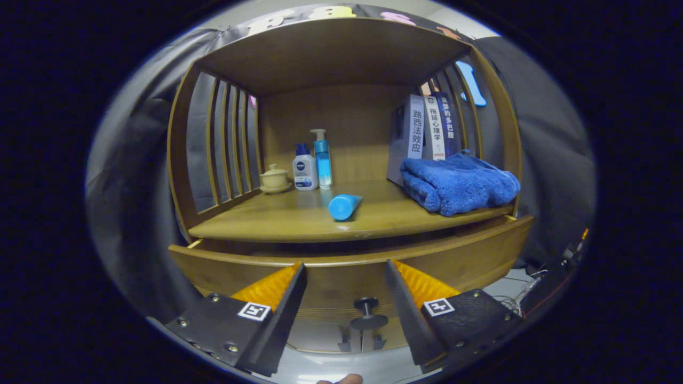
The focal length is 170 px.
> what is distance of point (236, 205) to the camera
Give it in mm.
about 343 mm
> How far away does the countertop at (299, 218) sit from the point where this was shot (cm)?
about 24.1 cm
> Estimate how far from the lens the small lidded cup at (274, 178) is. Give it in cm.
about 42.7 cm
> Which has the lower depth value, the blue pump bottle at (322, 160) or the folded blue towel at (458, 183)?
the folded blue towel
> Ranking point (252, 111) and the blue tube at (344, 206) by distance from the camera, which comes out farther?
point (252, 111)
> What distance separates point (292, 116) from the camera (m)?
about 0.469 m
